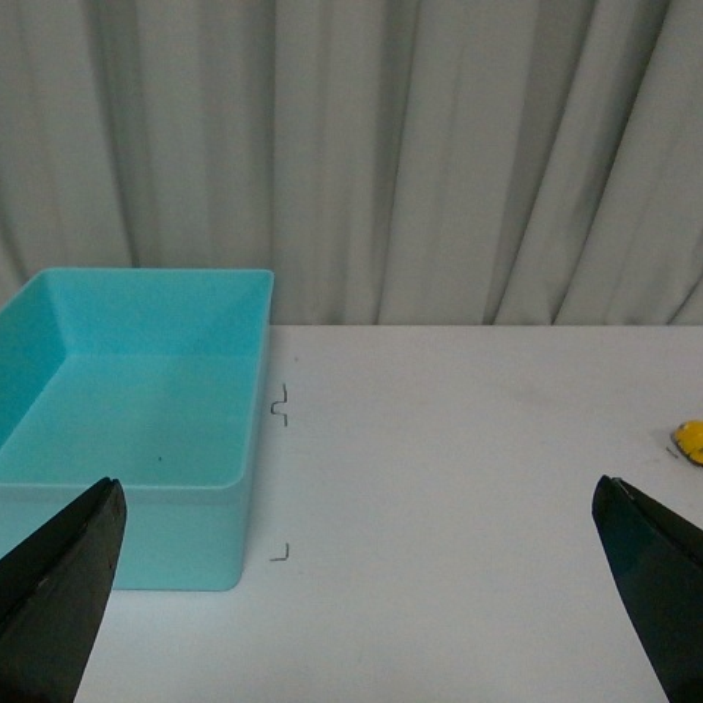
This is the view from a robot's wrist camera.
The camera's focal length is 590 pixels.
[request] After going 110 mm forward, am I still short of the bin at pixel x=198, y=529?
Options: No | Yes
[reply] Yes
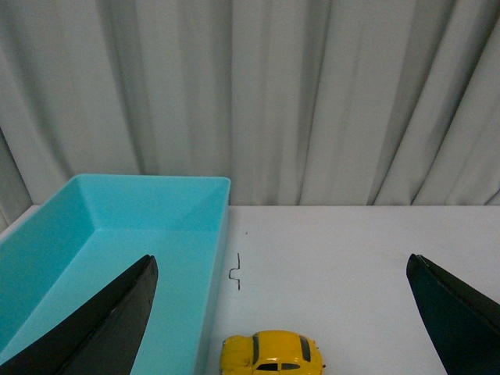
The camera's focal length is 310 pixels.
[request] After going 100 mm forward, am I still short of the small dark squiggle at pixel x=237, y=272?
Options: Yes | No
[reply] Yes
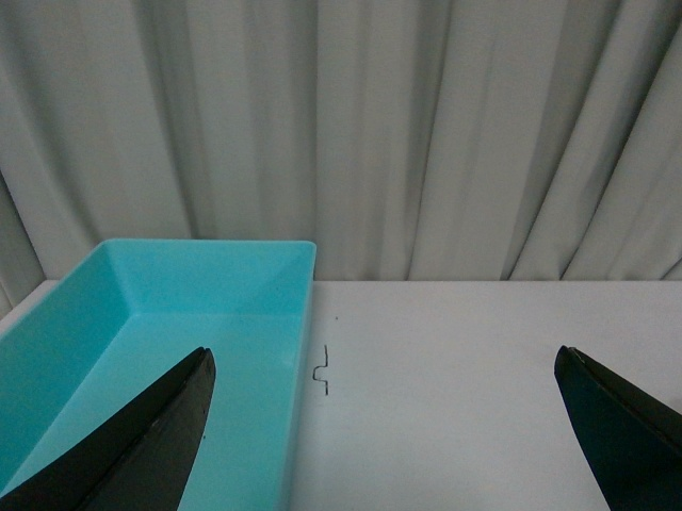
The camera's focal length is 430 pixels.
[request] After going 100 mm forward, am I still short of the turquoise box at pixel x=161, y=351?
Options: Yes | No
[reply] Yes
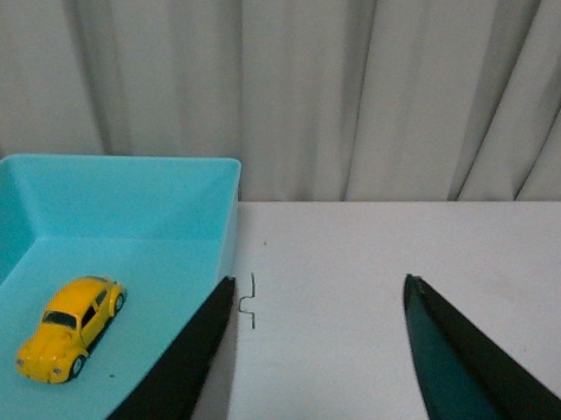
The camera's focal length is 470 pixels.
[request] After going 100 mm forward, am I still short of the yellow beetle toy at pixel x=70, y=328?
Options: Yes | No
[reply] Yes
